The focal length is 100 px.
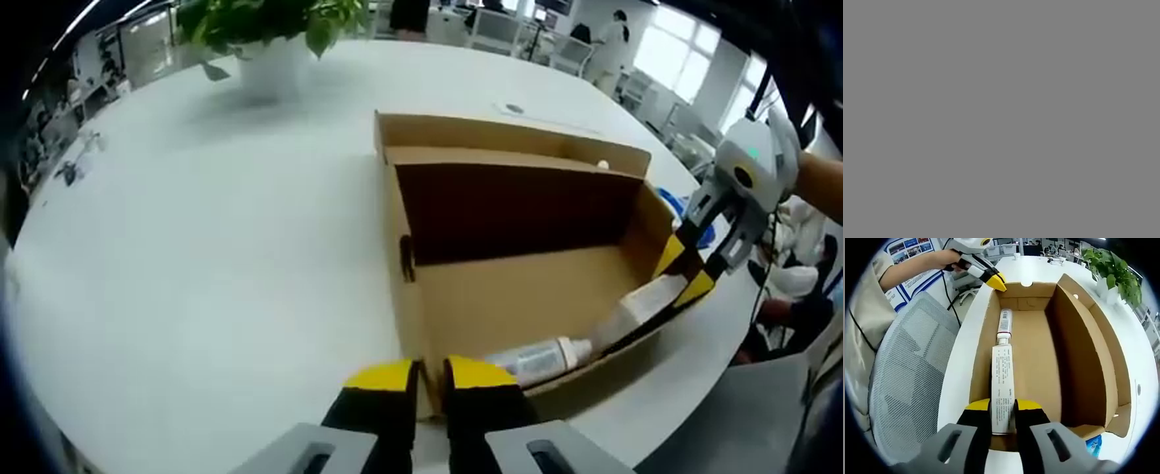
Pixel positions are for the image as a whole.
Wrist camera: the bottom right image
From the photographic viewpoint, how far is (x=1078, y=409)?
110 mm

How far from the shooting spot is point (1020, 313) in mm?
265

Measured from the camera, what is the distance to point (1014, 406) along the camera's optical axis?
10.6 cm

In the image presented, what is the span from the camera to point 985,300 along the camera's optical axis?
1.076 ft

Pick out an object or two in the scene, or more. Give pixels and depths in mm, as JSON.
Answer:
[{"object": "tube", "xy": [1005, 322], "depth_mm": 216}]

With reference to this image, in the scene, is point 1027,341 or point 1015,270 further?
point 1015,270

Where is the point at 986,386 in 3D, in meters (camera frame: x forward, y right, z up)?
(0.140, -0.022, -0.046)

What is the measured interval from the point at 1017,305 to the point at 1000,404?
0.240 metres

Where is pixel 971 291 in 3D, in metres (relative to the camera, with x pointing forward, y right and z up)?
(1.722, -0.617, 1.237)

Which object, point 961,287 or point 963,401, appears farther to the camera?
point 961,287

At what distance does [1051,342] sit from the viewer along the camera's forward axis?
0.679 feet

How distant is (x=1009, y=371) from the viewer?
127mm

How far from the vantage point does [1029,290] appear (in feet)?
0.693

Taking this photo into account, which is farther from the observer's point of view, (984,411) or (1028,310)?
(1028,310)

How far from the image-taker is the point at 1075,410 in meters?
0.117

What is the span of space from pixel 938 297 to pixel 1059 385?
202.5 centimetres

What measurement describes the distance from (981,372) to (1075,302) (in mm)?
235

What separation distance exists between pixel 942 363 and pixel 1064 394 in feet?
0.982
